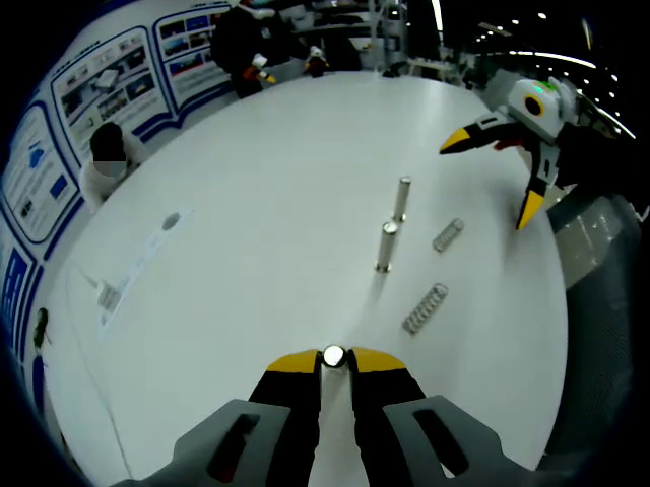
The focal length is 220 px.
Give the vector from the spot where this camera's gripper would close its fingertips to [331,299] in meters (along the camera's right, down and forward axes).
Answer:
(-0.002, -0.012, 0.076)

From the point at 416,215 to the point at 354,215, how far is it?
0.077m

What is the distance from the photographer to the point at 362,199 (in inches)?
10.66

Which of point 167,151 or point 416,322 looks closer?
point 416,322

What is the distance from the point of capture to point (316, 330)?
17.6 centimetres

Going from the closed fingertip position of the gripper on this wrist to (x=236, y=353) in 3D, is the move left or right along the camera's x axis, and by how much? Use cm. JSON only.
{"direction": "left", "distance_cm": 8.8}

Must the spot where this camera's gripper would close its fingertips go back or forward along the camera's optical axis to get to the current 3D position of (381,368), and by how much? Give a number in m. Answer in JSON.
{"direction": "back", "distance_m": 0.036}

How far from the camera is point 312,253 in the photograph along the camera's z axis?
226 millimetres

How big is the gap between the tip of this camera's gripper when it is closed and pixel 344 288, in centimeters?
8.5

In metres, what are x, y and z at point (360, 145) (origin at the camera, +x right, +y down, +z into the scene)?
(0.056, -0.192, 0.365)

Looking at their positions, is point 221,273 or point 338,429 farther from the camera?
point 221,273

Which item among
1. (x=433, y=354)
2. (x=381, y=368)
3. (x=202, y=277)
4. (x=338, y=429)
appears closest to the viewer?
(x=381, y=368)

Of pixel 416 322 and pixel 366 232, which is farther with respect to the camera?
pixel 366 232

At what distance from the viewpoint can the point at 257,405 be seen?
5.5 cm

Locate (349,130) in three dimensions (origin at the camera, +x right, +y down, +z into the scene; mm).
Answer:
(43, -257, 415)

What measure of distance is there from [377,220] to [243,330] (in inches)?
7.35

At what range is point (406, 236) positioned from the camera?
22.8 centimetres

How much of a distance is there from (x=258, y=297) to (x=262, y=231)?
87 mm

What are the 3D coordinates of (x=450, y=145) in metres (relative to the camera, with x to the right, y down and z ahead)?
(0.148, -0.127, 0.212)

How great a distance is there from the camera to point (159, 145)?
1319 mm

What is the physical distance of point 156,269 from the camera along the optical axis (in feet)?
0.757

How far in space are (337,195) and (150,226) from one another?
339 mm

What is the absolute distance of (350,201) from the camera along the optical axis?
270 mm

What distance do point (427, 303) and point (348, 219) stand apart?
13.1 centimetres

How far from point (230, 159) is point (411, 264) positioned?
40.0 centimetres

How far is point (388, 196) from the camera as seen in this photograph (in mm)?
270

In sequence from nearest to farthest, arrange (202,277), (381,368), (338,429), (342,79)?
(381,368) → (338,429) → (202,277) → (342,79)
